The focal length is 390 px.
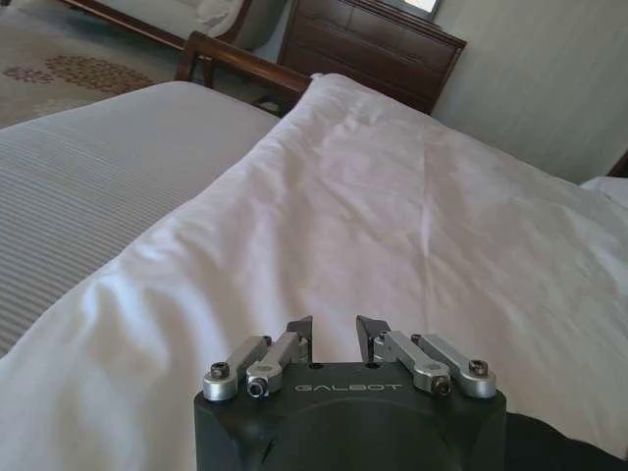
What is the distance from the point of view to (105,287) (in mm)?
324

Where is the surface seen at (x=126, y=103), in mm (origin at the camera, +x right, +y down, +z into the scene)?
(-502, -362, 1019)

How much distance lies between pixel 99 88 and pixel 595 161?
352.4 cm

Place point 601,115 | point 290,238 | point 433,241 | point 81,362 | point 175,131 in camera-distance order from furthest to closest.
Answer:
1. point 601,115
2. point 175,131
3. point 433,241
4. point 290,238
5. point 81,362

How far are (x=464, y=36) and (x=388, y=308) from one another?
120.13 inches

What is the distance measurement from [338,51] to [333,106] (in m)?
1.843

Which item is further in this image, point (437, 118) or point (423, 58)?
point (437, 118)

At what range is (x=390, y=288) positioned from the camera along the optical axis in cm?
41.5

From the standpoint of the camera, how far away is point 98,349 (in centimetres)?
25.6

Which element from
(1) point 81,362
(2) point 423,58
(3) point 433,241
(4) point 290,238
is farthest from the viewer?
(2) point 423,58

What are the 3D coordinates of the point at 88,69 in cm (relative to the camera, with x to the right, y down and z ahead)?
(-133.7, -100.9, 226.4)

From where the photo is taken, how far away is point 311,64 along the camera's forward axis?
266.0cm

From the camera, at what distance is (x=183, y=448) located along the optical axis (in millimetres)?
222

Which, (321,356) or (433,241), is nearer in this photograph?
(321,356)

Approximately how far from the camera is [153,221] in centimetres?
66.4

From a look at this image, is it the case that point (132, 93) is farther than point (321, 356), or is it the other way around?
point (132, 93)

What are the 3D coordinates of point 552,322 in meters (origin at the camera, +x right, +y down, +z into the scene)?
(0.301, 0.104, 0.486)

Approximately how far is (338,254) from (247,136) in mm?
757

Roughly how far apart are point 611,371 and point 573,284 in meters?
0.184

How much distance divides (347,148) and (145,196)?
0.394 m

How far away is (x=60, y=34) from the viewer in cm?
256.7

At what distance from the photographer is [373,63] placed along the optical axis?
2582mm

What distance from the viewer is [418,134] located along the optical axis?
3.257 feet
